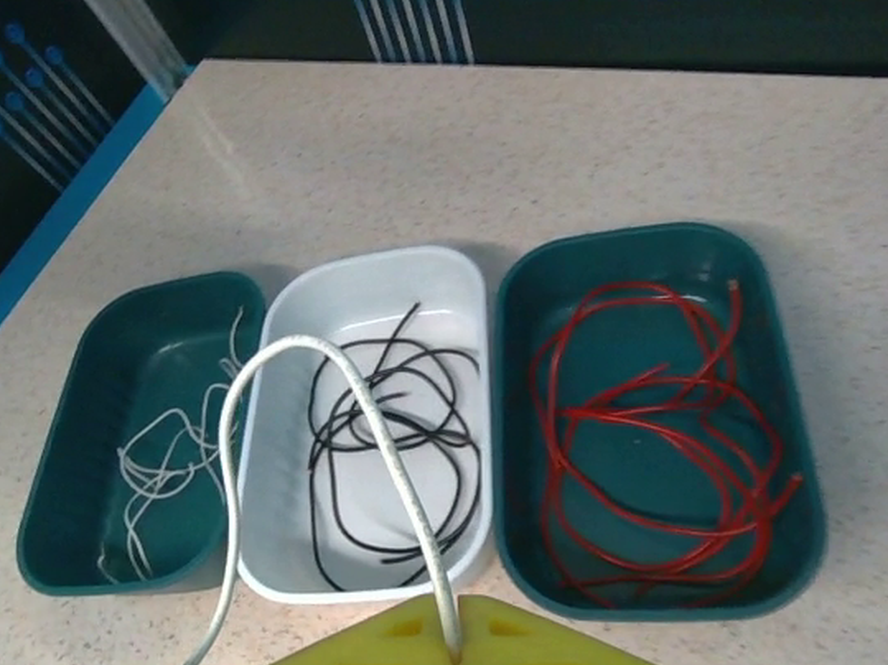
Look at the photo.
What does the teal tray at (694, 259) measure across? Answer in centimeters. 16.2 centimeters
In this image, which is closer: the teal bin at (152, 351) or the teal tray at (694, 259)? The teal tray
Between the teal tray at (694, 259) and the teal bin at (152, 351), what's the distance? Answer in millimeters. 443 millimeters
